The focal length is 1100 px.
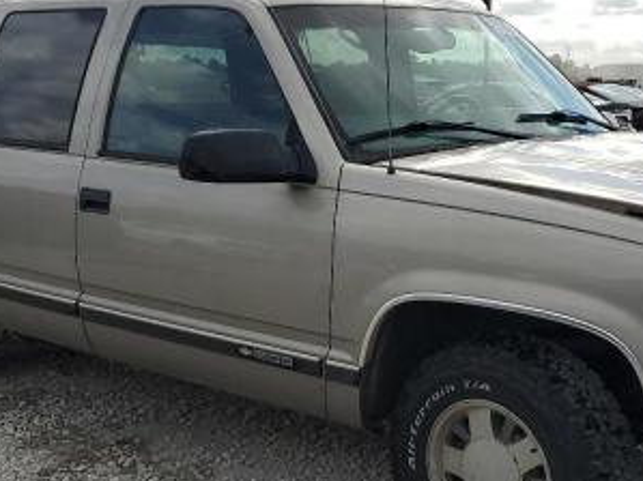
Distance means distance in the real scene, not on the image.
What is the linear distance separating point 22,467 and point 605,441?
104 inches

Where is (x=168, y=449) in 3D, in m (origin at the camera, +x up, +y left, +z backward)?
(-0.91, 0.66, -4.80)

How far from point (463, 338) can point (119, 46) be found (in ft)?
6.33

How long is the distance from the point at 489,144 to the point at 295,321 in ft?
3.13

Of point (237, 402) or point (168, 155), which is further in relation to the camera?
point (237, 402)

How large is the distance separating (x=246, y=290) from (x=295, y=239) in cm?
31

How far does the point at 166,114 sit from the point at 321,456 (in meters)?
1.55

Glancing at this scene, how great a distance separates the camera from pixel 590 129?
14.4ft

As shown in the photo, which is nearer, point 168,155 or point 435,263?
point 435,263

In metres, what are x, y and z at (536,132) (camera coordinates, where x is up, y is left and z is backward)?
(0.42, -0.82, -4.19)

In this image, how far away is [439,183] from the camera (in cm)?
338

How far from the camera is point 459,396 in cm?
332

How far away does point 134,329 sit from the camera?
4333mm

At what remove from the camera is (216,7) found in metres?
4.16

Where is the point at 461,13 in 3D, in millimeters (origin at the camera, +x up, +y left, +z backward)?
(962, -596, -4693)

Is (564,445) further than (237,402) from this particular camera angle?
No

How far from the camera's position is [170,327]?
4.17 metres

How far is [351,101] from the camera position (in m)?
3.83

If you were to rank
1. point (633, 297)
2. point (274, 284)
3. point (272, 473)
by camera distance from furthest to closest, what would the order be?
1. point (272, 473)
2. point (274, 284)
3. point (633, 297)

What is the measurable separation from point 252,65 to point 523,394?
1578 mm

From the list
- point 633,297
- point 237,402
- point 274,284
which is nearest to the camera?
point 633,297

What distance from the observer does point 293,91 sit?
3811mm

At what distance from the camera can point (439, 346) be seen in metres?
3.63
